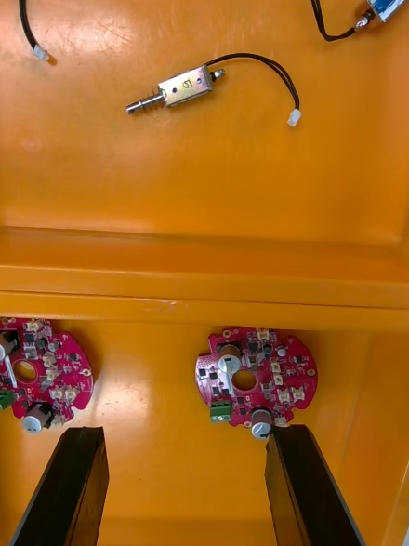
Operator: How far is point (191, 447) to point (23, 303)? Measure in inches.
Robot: About 7.7 in
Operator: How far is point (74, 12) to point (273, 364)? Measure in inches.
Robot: About 10.2 in
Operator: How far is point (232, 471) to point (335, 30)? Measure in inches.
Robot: About 13.3 in
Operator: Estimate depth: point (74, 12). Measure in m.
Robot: About 0.204 m
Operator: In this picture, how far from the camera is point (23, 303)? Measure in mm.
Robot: About 193 mm
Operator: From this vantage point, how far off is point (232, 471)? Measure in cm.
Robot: About 32.1 cm
